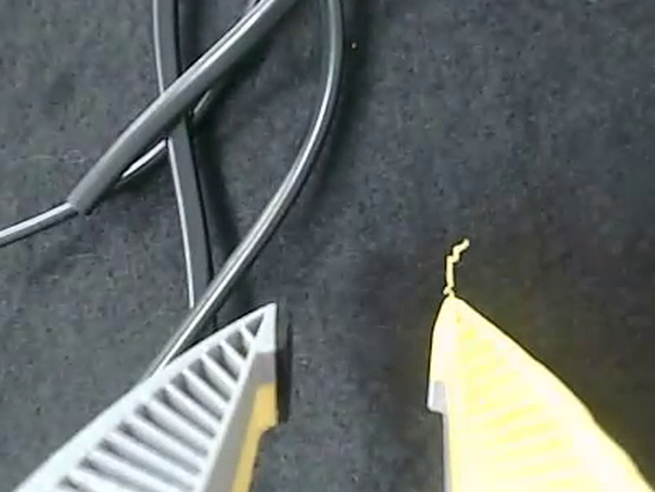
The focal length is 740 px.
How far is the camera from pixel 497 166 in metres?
0.130

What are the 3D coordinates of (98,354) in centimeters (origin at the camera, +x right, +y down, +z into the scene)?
(-4.8, 2.3, 15.6)

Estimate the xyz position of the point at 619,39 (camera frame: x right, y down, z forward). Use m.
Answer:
(0.049, -0.035, 0.124)

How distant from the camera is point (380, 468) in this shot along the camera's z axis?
137 mm

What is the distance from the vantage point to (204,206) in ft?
0.483

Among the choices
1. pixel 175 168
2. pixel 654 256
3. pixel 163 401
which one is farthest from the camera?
pixel 175 168

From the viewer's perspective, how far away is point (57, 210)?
155 millimetres

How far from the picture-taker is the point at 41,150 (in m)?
0.160

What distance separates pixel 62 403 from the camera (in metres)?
0.158

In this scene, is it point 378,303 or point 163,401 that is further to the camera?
point 378,303

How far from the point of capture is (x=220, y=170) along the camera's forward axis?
147 mm

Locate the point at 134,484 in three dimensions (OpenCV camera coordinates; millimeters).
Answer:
(-22, 27, 87)

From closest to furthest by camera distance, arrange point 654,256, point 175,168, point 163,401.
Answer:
point 163,401 → point 654,256 → point 175,168

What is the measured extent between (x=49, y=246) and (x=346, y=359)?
2.75 inches

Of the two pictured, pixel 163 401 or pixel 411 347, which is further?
pixel 411 347

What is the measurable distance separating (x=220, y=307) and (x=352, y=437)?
1.37 inches

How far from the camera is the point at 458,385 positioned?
0.109m

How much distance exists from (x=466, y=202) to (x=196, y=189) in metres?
0.052

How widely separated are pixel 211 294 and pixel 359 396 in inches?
1.34

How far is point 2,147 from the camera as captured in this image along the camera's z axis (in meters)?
0.164

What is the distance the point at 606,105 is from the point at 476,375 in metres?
0.052

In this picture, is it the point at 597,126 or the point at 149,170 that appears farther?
the point at 149,170

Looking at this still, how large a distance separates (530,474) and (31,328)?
0.370 feet
